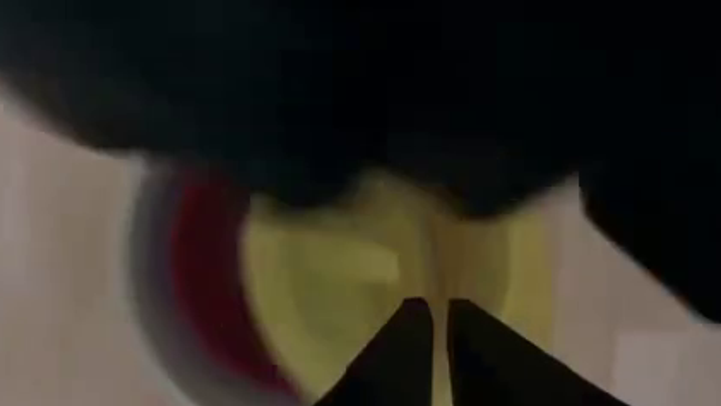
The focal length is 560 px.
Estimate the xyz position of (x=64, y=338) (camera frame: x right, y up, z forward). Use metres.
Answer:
(-0.166, -0.076, 0.315)

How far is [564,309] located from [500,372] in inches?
11.04

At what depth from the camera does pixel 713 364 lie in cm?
33.3

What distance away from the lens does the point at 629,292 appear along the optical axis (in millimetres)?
330

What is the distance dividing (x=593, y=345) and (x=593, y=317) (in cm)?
1.7

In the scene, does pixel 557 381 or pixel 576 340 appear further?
pixel 576 340

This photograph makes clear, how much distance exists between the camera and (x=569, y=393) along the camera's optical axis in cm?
6.5

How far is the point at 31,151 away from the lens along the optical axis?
0.316 m

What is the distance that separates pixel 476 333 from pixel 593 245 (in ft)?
0.890

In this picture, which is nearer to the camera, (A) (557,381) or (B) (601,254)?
(A) (557,381)

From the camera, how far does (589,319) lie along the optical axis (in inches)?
12.97

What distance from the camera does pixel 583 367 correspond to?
1.080 feet

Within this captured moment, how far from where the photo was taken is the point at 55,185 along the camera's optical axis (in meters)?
0.316

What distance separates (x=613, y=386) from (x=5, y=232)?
36.6 cm

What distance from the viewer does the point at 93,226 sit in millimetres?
317

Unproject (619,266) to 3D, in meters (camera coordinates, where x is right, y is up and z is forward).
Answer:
(0.159, -0.039, 0.330)

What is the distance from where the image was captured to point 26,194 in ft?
1.034

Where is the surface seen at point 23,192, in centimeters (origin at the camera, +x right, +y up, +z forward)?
(-18.6, 0.5, 31.5)

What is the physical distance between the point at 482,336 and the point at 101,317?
28.7 cm

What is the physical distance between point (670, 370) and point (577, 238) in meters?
0.104

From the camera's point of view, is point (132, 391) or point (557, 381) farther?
point (132, 391)
